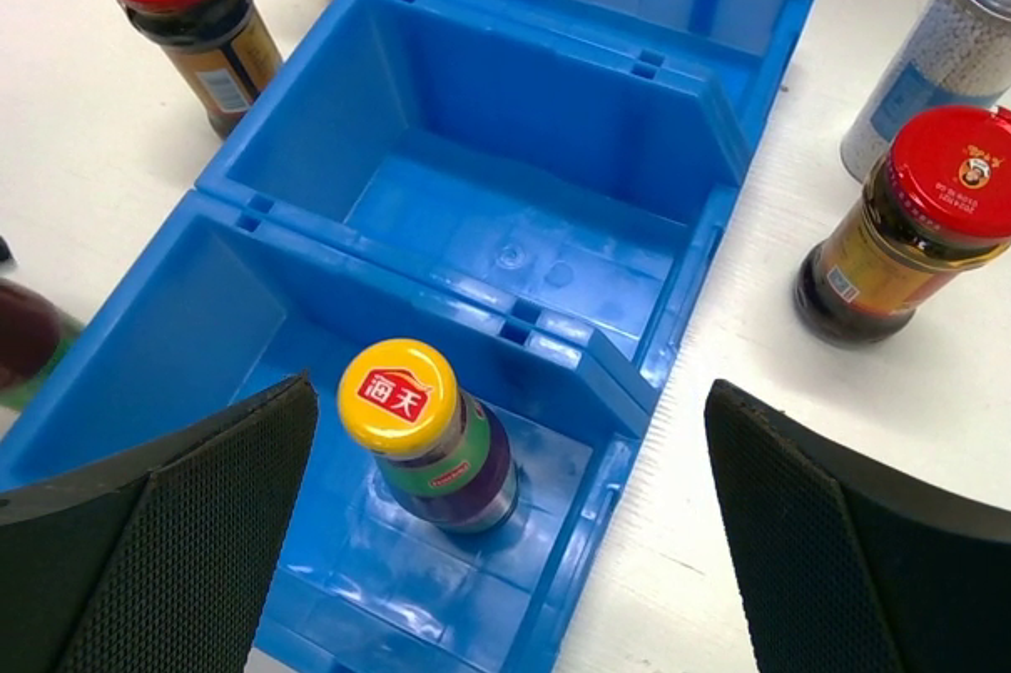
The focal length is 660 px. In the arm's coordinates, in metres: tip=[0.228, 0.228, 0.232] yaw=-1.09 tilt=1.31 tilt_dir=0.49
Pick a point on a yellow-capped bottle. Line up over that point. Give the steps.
Yellow-capped bottle: at (440, 446)
Going straight down, the gripper lands at: (543, 519)
Error right in the image ≈ -0.023 m
Error up in the image ≈ -0.001 m
Image right, in the arm's axes = (cos(yaw), sin(yaw)) = (cos(-1.09), sin(-1.09)) = (0.462, -0.887)
Image up, in the arm's axes = (-sin(yaw), cos(yaw)) = (0.887, 0.462)
Move = error right · image right + error up · image up = -0.023 · (0.462, -0.887) + (-0.001) · (0.887, 0.462) = (-0.012, 0.020) m
Target = tip + move = (0.228, 0.228) + (-0.012, 0.020) = (0.216, 0.248) m
Length of the move = √((-0.012)² + 0.020²) = 0.023 m
Lined up before the move (within 0.02 m)? 0.023 ≥ 0.02, so no
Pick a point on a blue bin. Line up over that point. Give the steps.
Blue bin: at (492, 162)
Going straight down, the gripper lands at: (543, 519)
Error right in the image ≈ -0.033 m
Error up in the image ≈ 0.228 m
Image right, in the arm's axes = (cos(yaw), sin(yaw)) = (cos(-1.09), sin(-1.09)) = (0.462, -0.887)
Image up, in the arm's axes = (-sin(yaw), cos(yaw)) = (0.887, 0.462)
Move = error right · image right + error up · image up = -0.033 · (0.462, -0.887) + 0.228 · (0.887, 0.462) = (0.187, 0.135) m
Target = tip + move = (0.228, 0.228) + (0.187, 0.135) = (0.415, 0.363) m
Length of the move = √(0.187² + 0.135²) = 0.231 m
Lined up before the move (within 0.02 m)? 0.231 ≥ 0.02, so no
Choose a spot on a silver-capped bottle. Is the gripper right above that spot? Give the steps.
Silver-capped bottle: at (1000, 4)
Going straight down, the gripper lands at: (543, 519)
Error right in the image ≈ 0.212 m
Error up in the image ≈ 0.206 m
Image right, in the arm's axes = (cos(yaw), sin(yaw)) = (cos(-1.09), sin(-1.09)) = (0.462, -0.887)
Image up, in the arm's axes = (-sin(yaw), cos(yaw)) = (0.887, 0.462)
Move = error right · image right + error up · image up = 0.212 · (0.462, -0.887) + 0.206 · (0.887, 0.462) = (0.281, -0.093) m
Target = tip + move = (0.228, 0.228) + (0.281, -0.093) = (0.509, 0.135) m
Length of the move = √(0.281² + (-0.093)²) = 0.296 m
Lined up (within 0.02 m)? 0.296 ≥ 0.02, so no
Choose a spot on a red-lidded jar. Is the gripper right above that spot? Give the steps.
Red-lidded jar: at (963, 182)
Going straight down, the gripper lands at: (543, 519)
Error right in the image ≈ 0.178 m
Error up in the image ≈ 0.116 m
Image right, in the arm's axes = (cos(yaw), sin(yaw)) = (cos(-1.09), sin(-1.09)) = (0.462, -0.887)
Image up, in the arm's axes = (-sin(yaw), cos(yaw)) = (0.887, 0.462)
Move = error right · image right + error up · image up = 0.178 · (0.462, -0.887) + 0.116 · (0.887, 0.462) = (0.185, -0.104) m
Target = tip + move = (0.228, 0.228) + (0.185, -0.104) = (0.413, 0.124) m
Length of the move = √(0.185² + (-0.104)²) = 0.212 m
Lined up (within 0.02 m)? 0.212 ≥ 0.02, so no
